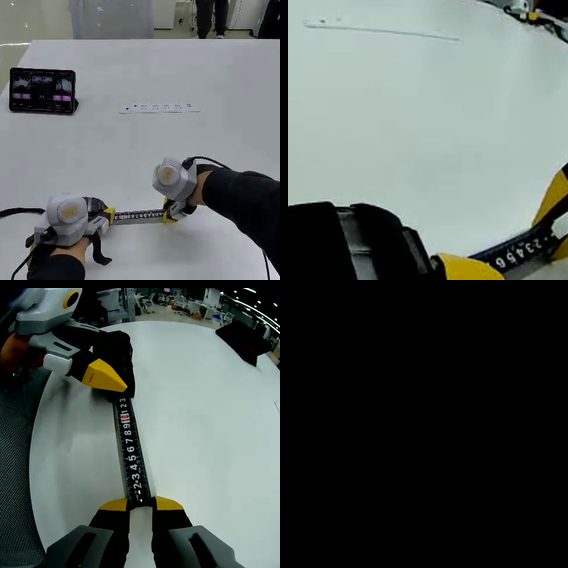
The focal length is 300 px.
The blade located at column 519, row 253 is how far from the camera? 187 mm
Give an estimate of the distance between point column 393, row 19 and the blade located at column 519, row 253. 517 mm
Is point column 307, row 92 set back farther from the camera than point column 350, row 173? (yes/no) yes
